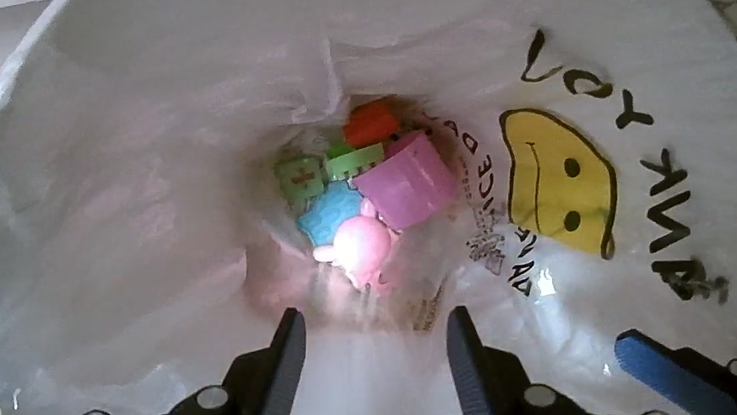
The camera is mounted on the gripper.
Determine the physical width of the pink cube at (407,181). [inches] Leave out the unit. 2.4
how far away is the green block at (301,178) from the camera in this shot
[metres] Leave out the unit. 0.320
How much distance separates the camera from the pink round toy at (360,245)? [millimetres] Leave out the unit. 323
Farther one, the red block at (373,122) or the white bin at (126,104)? red block
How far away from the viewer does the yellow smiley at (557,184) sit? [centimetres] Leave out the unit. 19.7
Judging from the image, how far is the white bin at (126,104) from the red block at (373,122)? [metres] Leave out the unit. 0.222
